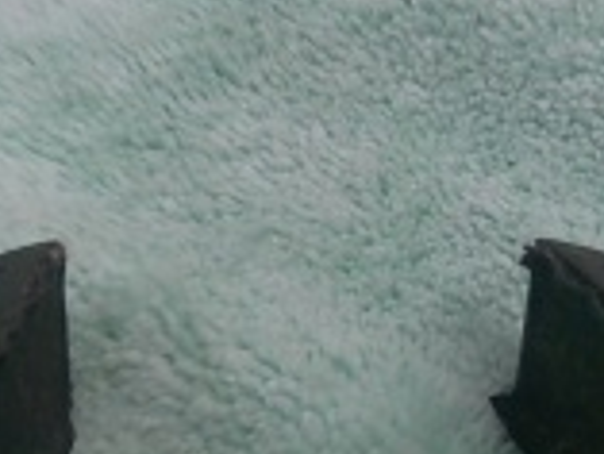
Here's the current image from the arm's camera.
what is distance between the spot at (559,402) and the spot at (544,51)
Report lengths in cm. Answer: 6.4
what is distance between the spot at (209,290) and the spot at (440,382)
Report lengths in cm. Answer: 2.9
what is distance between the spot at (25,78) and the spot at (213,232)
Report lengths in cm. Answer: 5.4
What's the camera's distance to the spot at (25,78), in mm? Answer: 137
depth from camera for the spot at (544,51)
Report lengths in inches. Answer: 5.1
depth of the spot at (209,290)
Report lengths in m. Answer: 0.099
